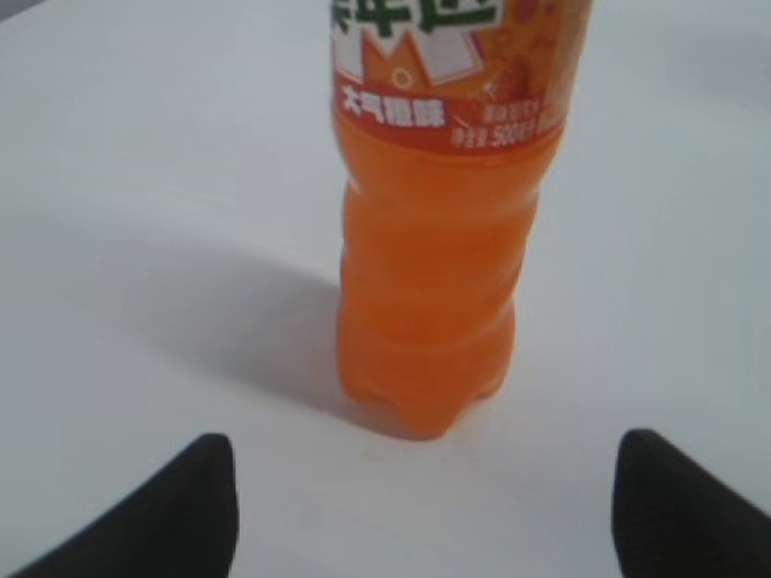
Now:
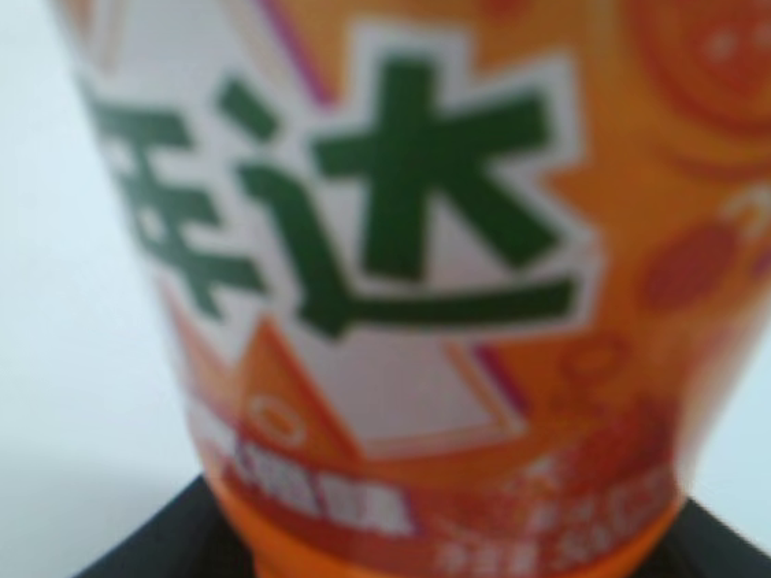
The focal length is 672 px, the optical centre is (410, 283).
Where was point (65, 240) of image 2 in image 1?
[236, 114]
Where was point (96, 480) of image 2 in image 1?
[253, 246]
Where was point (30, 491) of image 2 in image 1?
[215, 245]
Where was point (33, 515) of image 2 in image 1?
[216, 257]
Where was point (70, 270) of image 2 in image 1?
[239, 132]
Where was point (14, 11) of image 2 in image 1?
out of view
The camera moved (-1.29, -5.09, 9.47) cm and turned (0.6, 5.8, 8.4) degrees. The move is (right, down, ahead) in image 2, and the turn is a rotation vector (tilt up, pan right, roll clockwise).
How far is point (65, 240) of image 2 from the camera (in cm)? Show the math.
Match in image 1: (236, 114)
Lens distortion: small
Corrected for the turn = (236, 114) rotated by (-0.6, -5.8, -8.4) degrees = (139, 149)
Parallax in y = 149 - 240 = -91 px
Pixels from centre = 149 - 283 = -134 px
Depth = (focal length * move down - pixels from centre * move ahead) / parallax = (672 * (-5.09) - (-134) * 9.47) / (-91) = (-3420.48 - (-1268.98)) / (-91) = -2151.5 / (-91) = 23.6 cm
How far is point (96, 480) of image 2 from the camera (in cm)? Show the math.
Match in image 1: (253, 246)
Lens distortion: small
Corrected for the turn = (253, 246) rotated by (-0.6, -5.8, -8.4) degrees = (176, 281)
Parallax in y = 281 - 480 = -199 px
Pixels from centre = 281 - 283 = -2 px
Depth = (focal length * move down - pixels from centre * move ahead) / parallax = (672 * (-5.09) - (-2) * 9.47) / (-199) = (-3420.48 - (-18.94)) / (-199) = -3401.54 / (-199) = 17.1 cm
